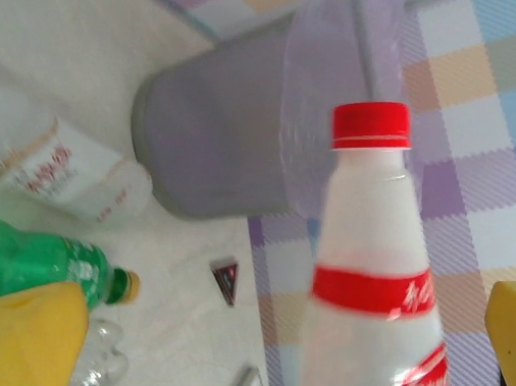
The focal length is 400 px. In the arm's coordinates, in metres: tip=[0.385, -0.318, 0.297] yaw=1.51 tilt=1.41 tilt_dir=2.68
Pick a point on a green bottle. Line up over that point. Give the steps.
Green bottle: at (23, 259)
Going straight down, the gripper lands: left of the image
Gap right in the image ≈ 0.071 m
Gap up in the image ≈ 0.078 m
Image right, in the arm's axes = (cos(yaw), sin(yaw)) = (cos(1.51), sin(1.51)) = (0.061, 0.998)
Image up, in the arm's axes = (-sin(yaw), cos(yaw)) = (-0.998, 0.061)
Move = gap right * image right + gap up * image up = 0.071 * (0.061, 0.998) + 0.078 * (-0.998, 0.061) = (-0.074, 0.076) m
Target = tip + move = (0.385, -0.318) + (-0.074, 0.076) = (0.311, -0.242) m
Distance to move = sqrt((-0.074)^2 + 0.076^2) = 0.106 m
Lined up before the move (within 0.02 m)? 0.106 >= 0.02, so no
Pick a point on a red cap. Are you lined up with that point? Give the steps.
Red cap: at (370, 124)
Going straight down, the gripper lands: left of the image
Gap right in the image ≈ 0.025 m
Gap up in the image ≈ 0.070 m
Image right, in the arm's axes = (cos(yaw), sin(yaw)) = (cos(1.51), sin(1.51)) = (0.061, 0.998)
Image up, in the arm's axes = (-sin(yaw), cos(yaw)) = (-0.998, 0.061)
Move = gap right * image right + gap up * image up = 0.025 * (0.061, 0.998) + 0.070 * (-0.998, 0.061) = (-0.068, 0.029) m
Target = tip + move = (0.385, -0.318) + (-0.068, 0.029) = (0.317, -0.289) m
Distance to move = sqrt((-0.068)^2 + 0.029^2) = 0.074 m
Lined up (within 0.02 m)? 0.074 >= 0.02, so no
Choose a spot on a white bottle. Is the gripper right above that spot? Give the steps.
White bottle: at (370, 254)
Going straight down, the gripper lands: left of the image
Gap right in the image ≈ 0.044 m
Gap up in the image ≈ 0.029 m
Image right, in the arm's axes = (cos(yaw), sin(yaw)) = (cos(1.51), sin(1.51)) = (0.061, 0.998)
Image up, in the arm's axes = (-sin(yaw), cos(yaw)) = (-0.998, 0.061)
Move = gap right * image right + gap up * image up = 0.044 * (0.061, 0.998) + 0.029 * (-0.998, 0.061) = (-0.026, 0.046) m
Target = tip + move = (0.385, -0.318) + (-0.026, 0.046) = (0.359, -0.272) m
Distance to move = sqrt((-0.026)^2 + 0.046^2) = 0.053 m
Lined up (within 0.02 m)? 0.053 >= 0.02, so no
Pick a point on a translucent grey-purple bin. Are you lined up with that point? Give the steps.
Translucent grey-purple bin: at (217, 152)
Going straight down, the gripper lands: left of the image
Gap right in the image ≈ 0.182 m
Gap up in the image ≈ 0.231 m
Image right, in the arm's axes = (cos(yaw), sin(yaw)) = (cos(1.51), sin(1.51)) = (0.061, 0.998)
Image up, in the arm's axes = (-sin(yaw), cos(yaw)) = (-0.998, 0.061)
Move = gap right * image right + gap up * image up = 0.182 * (0.061, 0.998) + 0.231 * (-0.998, 0.061) = (-0.219, 0.196) m
Target = tip + move = (0.385, -0.318) + (-0.219, 0.196) = (0.166, -0.122) m
Distance to move = sqrt((-0.219)^2 + 0.196^2) = 0.294 m
Lined up (within 0.02 m)? 0.294 >= 0.02, so no
